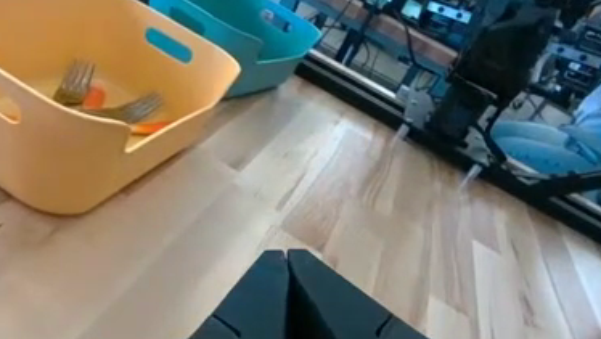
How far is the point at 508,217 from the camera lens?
0.653 metres

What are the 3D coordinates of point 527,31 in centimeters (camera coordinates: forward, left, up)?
(54.0, -22.1, 13.5)

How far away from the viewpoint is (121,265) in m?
0.286

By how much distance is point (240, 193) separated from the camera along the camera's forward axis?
1.354 ft

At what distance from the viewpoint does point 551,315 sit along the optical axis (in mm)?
487

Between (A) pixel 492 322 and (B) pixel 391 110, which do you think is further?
(B) pixel 391 110

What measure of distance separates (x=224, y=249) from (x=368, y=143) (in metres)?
0.338

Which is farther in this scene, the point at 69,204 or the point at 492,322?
the point at 492,322

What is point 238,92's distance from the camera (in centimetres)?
55.5

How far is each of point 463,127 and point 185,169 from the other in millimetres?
446

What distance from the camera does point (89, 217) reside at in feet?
1.002

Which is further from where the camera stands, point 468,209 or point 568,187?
point 568,187

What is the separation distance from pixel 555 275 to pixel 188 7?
1.524 ft

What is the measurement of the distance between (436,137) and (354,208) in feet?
0.944

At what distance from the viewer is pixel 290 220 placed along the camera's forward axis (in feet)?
1.356

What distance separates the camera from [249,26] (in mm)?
691

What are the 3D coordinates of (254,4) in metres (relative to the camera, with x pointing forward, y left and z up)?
(0.681, 0.061, 0.215)

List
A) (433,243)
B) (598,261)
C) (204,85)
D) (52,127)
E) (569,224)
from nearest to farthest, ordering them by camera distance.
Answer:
(52,127) < (204,85) < (433,243) < (598,261) < (569,224)

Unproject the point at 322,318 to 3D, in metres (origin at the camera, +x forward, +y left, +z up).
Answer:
(0.076, -0.003, -0.022)

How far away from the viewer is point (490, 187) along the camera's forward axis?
0.721 m

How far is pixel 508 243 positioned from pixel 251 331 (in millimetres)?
567

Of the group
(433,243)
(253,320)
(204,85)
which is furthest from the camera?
(433,243)

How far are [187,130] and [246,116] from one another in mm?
172
